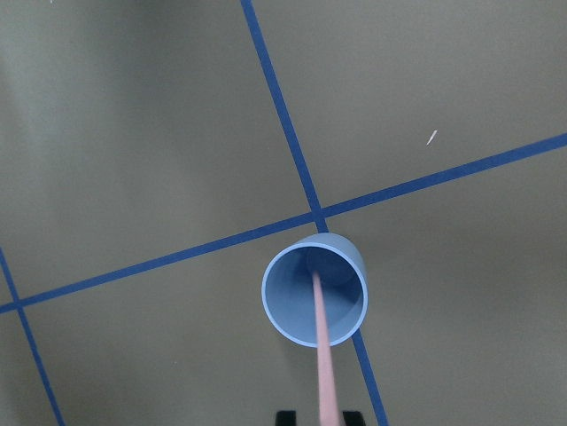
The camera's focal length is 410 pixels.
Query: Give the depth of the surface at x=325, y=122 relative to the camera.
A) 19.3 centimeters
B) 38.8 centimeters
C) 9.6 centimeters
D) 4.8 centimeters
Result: B) 38.8 centimeters
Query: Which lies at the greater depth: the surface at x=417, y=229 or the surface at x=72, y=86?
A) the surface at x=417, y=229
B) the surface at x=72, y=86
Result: B) the surface at x=72, y=86
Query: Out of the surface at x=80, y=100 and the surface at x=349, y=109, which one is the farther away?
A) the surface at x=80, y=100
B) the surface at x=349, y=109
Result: A) the surface at x=80, y=100
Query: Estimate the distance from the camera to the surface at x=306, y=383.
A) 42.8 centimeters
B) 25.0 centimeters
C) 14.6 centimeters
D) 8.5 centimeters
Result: A) 42.8 centimeters
